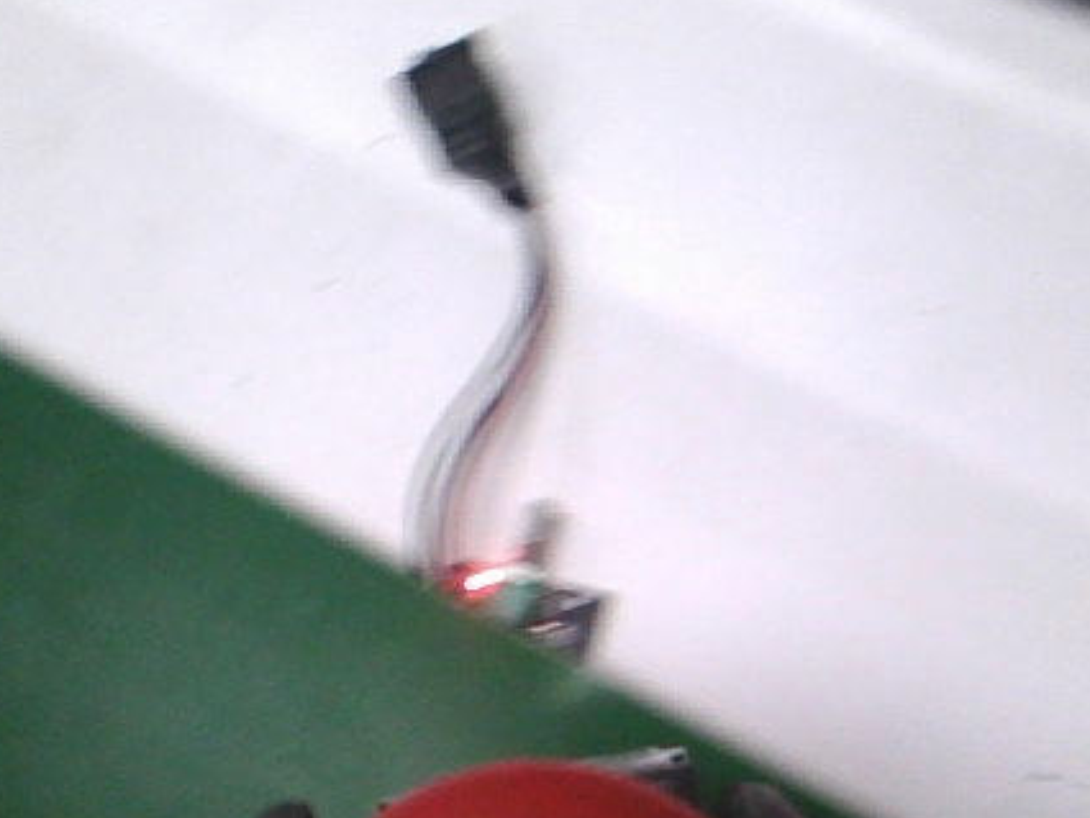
Q: How much is the width of the small black connector at [450, 85], in cm?
A: 1.6 centimeters
Q: How long is the small black connector at [450, 85], measured along its longest visible side, in cm?
A: 3.2 centimeters
